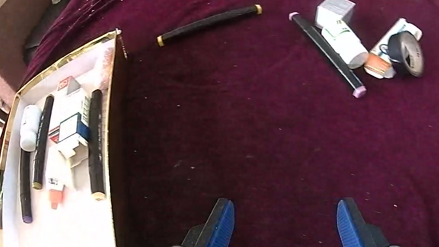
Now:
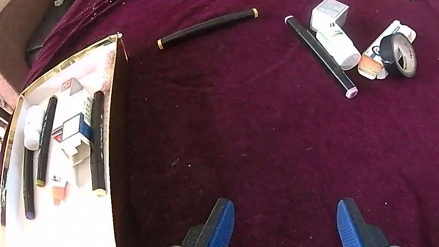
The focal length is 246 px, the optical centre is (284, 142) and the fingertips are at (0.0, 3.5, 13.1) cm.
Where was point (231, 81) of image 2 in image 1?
[234, 79]
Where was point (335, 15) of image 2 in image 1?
[341, 12]
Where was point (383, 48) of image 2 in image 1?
[391, 46]
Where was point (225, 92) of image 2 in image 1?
[228, 90]
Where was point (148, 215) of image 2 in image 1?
[149, 216]
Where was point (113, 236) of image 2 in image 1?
[114, 239]
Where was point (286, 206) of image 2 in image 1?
[292, 208]
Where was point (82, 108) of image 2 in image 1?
[80, 108]
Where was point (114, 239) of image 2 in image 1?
[114, 241]
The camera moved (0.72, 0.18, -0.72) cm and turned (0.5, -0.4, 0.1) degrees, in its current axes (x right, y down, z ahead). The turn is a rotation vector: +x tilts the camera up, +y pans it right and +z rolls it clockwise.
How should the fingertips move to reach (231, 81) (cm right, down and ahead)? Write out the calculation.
Match in image 1: (234, 79)
Lens distortion: small
With the camera's turn undone = (234, 79) rotated by (-0.5, 0.4, -0.1) degrees = (236, 81)
Disparity in x = 236 - 231 = 5 px, too small to triangulate
Depth by eye ≈ 26.8 cm
Right of the camera ≈ -6.0 cm
Down from the camera ≈ -6.9 cm
From the fingertips = (right, down, depth) - fingertips = (-6.0, -6.9, 26.8) - (0.0, 3.5, 13.1) = (-6.0, -10.4, 13.7) cm
Is that point where the fingertips would close? no
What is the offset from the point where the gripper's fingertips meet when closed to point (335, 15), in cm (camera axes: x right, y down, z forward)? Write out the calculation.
Match in image 1: (341, 12)
Lens distortion: too large to triangulate
Depth by eye ≈ 27.7 cm
Right of the camera ≈ 6.5 cm
Down from the camera ≈ -16.1 cm
From the fingertips = (right, down, depth) - fingertips = (6.5, -16.1, 27.7) - (0.0, 3.5, 13.1) = (6.5, -19.6, 14.6) cm
Is that point where the fingertips would close? no
